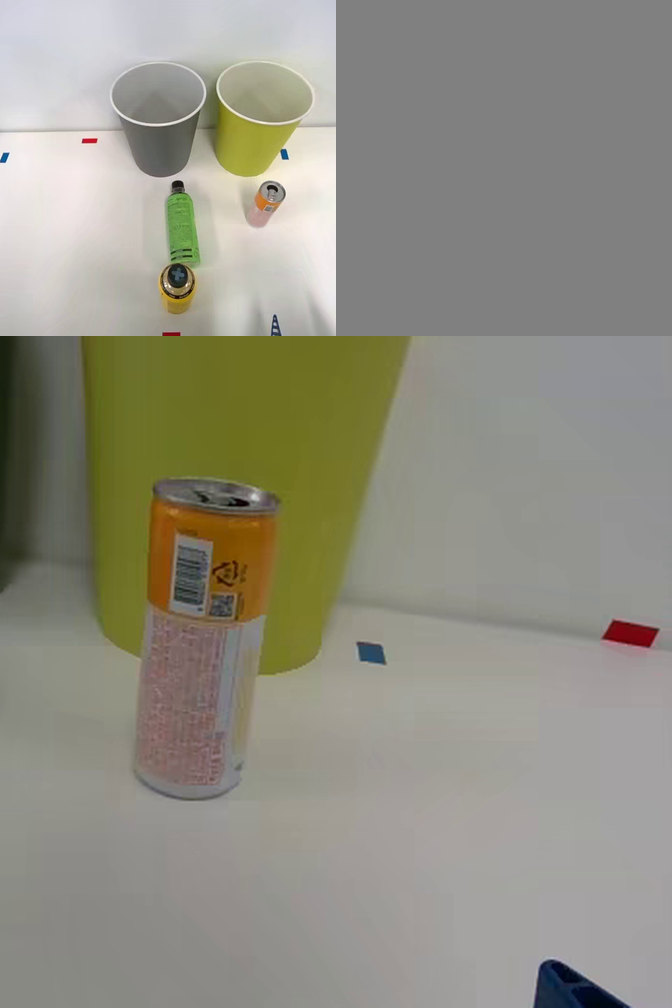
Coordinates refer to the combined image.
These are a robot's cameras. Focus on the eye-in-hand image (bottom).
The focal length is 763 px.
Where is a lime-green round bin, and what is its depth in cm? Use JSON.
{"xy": [248, 422], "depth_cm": 39.0}
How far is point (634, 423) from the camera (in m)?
0.56
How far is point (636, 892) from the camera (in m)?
0.34
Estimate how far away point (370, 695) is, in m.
0.48
